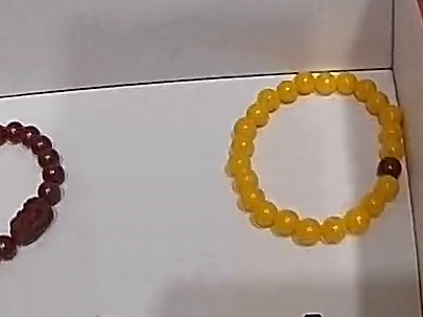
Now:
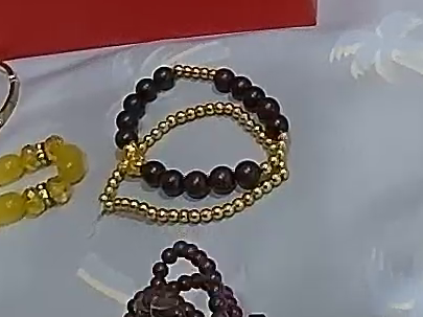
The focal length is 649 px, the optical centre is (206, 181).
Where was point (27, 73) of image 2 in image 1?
out of view
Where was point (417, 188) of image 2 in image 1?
out of view
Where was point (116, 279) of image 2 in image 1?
out of view
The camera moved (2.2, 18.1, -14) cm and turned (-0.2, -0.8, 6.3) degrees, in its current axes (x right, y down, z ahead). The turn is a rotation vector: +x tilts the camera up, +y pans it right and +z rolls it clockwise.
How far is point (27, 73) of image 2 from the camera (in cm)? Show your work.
Same point in image 1: out of view, so can't triangulate
Depth by eye ≈ 26.6 cm
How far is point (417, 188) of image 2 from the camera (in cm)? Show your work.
Same point in image 1: out of view, so can't triangulate
Depth by eye ≈ 18.4 cm
